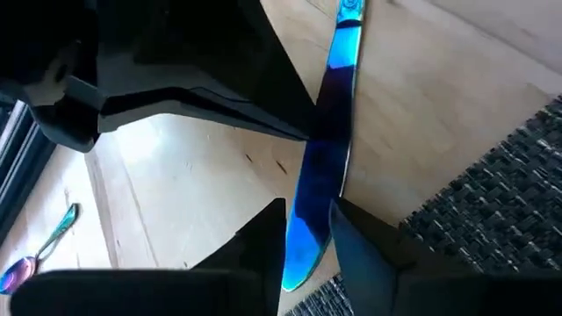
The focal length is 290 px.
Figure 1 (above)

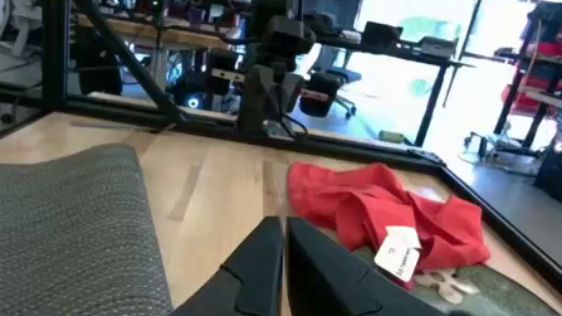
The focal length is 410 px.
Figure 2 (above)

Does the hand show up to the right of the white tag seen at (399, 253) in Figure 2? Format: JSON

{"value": false}

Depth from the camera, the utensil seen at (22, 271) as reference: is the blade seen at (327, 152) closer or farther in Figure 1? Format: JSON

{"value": "closer"}

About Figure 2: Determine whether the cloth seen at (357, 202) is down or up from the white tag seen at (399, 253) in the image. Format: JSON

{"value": "up"}

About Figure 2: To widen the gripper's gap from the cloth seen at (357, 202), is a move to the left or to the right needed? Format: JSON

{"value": "left"}

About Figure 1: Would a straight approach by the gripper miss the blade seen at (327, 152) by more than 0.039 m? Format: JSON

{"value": false}

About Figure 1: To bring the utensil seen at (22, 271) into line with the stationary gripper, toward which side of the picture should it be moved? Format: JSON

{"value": "right"}

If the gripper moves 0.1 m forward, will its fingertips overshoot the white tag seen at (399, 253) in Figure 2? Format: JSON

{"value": false}

